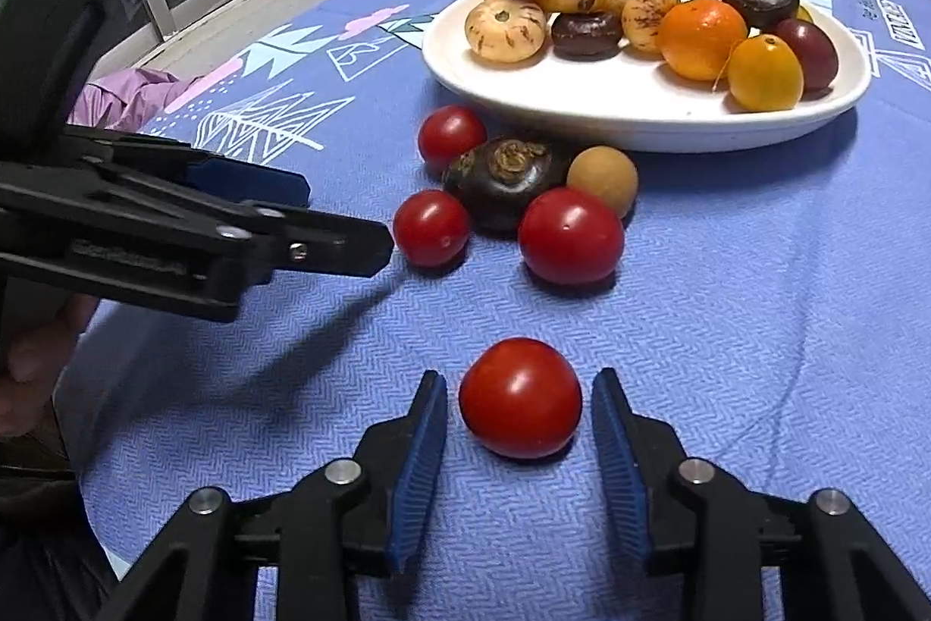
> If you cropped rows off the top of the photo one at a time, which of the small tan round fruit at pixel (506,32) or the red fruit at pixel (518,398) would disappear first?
The small tan round fruit
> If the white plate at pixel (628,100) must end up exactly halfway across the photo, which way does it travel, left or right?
Left
